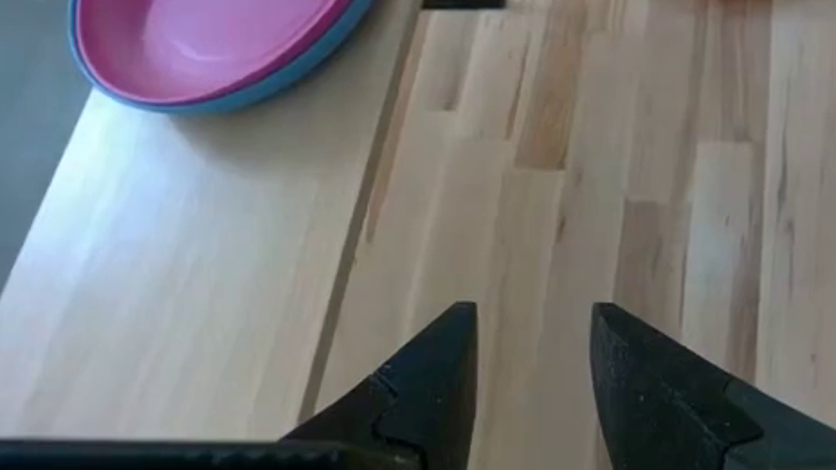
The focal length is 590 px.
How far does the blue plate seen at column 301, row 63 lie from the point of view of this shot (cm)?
Roughly 28.4 centimetres from the viewpoint.
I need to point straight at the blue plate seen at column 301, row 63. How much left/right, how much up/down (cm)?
Roughly 10.2 centimetres to the left and 3.4 centimetres up.
